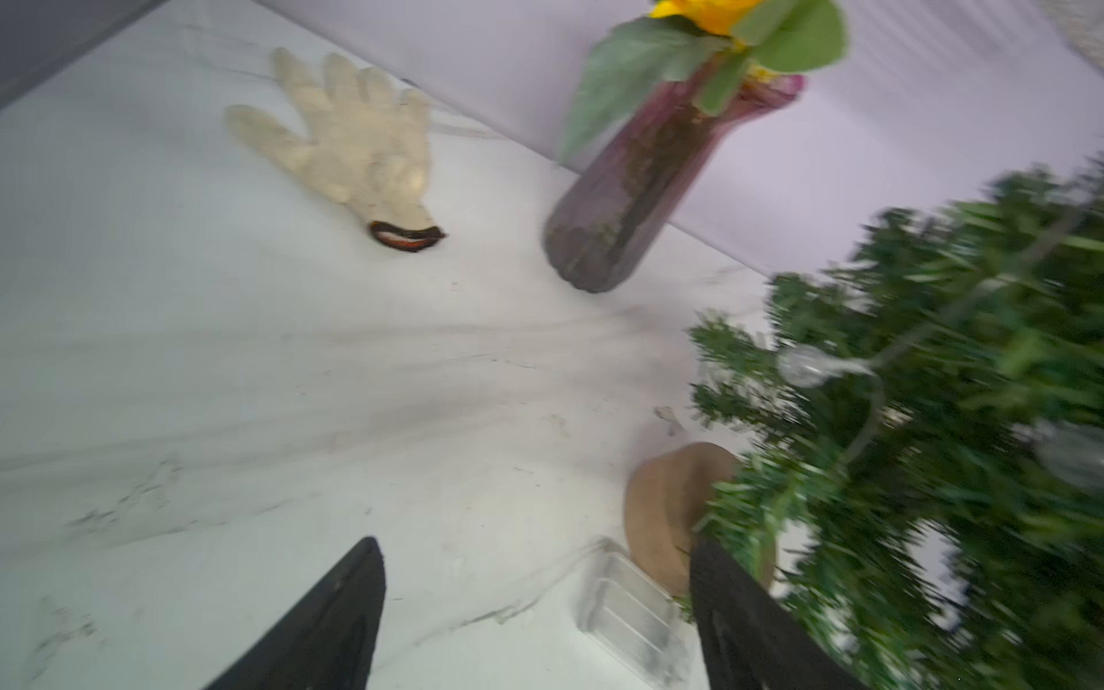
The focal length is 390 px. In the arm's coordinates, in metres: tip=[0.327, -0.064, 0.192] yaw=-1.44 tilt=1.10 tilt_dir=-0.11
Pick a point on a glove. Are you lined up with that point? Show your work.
Glove: at (362, 164)
Spot straight below the gripper: (415, 588)
Error right in the image ≈ -0.101 m
Error up in the image ≈ 0.294 m
Image right, in the arm's axes = (cos(yaw), sin(yaw)) = (cos(-1.44), sin(-1.44)) = (0.130, -0.991)
Image up, in the arm's axes = (-sin(yaw), cos(yaw)) = (0.991, 0.130)
Move = error right × image right + error up × image up = -0.101 × (0.130, -0.991) + 0.294 × (0.991, 0.130) = (0.278, 0.138) m
Goal = tip + move = (0.327, -0.064) + (0.278, 0.138) = (0.605, 0.074) m
Distance to move = √(0.278² + 0.138²) = 0.310 m
Lined up (within 0.02 m)? 0.310 ≥ 0.02, so no
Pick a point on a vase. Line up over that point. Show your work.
Vase: at (607, 219)
Spot straight below the gripper: (415, 588)
Error right in the image ≈ 0.103 m
Error up in the image ≈ 0.257 m
Image right, in the arm's axes = (cos(yaw), sin(yaw)) = (cos(-1.44), sin(-1.44)) = (0.130, -0.991)
Image up, in the arm's axes = (-sin(yaw), cos(yaw)) = (0.991, 0.130)
Move = error right × image right + error up × image up = 0.103 × (0.130, -0.991) + 0.257 × (0.991, 0.130) = (0.268, -0.069) m
Goal = tip + move = (0.327, -0.064) + (0.268, -0.069) = (0.595, -0.133) m
Distance to move = √(0.268² + (-0.069)²) = 0.277 m
Lined up before the move (within 0.02 m)? 0.277 ≥ 0.02, so no
